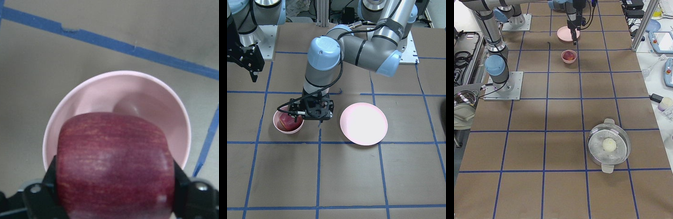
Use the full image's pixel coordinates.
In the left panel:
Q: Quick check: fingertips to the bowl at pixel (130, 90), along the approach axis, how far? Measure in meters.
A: 0.074 m
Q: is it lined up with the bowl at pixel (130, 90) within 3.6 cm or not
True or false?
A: false
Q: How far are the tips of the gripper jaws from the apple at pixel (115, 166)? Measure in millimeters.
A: 38 mm
